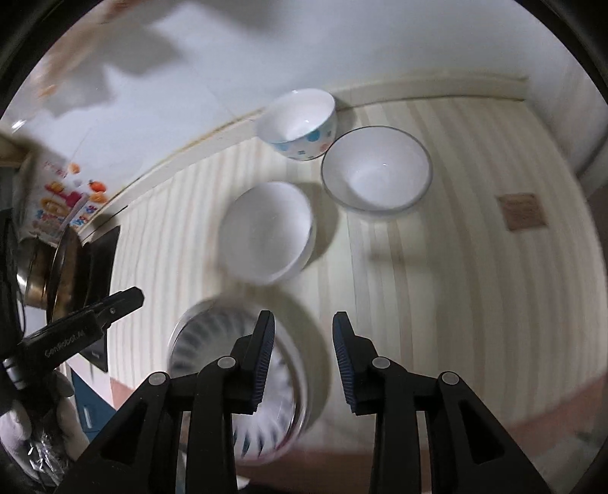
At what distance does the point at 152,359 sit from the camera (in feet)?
1.022

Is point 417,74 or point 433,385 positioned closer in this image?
point 433,385

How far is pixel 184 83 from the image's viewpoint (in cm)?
26.6

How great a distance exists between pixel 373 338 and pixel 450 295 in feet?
0.307

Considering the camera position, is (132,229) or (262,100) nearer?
(262,100)

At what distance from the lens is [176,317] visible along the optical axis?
31.9cm

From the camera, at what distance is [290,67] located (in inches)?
10.62

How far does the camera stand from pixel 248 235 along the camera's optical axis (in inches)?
11.89

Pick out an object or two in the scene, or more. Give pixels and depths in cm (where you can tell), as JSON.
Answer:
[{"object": "dark-rimmed white bowl", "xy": [376, 169], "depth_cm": 27.9}, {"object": "plain white bowl", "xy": [265, 231], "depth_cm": 30.0}, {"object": "striped counter", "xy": [456, 266], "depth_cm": 21.4}, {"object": "small brown square", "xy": [523, 211]}, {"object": "dotted bowl", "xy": [300, 121], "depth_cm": 35.0}]

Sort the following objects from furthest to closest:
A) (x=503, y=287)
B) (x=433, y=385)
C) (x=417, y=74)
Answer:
(x=417, y=74)
(x=503, y=287)
(x=433, y=385)

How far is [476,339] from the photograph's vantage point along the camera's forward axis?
185 millimetres

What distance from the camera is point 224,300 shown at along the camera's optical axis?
11.34 inches

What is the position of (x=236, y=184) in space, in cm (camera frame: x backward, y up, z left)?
(-36.3, 12.0, 10.9)

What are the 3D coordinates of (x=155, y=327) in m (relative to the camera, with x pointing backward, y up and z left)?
(-0.332, -0.118, 0.251)

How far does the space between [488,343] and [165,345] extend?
439mm

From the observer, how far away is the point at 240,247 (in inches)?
11.44

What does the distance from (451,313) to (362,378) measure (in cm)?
18.8

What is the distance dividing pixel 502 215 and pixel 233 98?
436mm
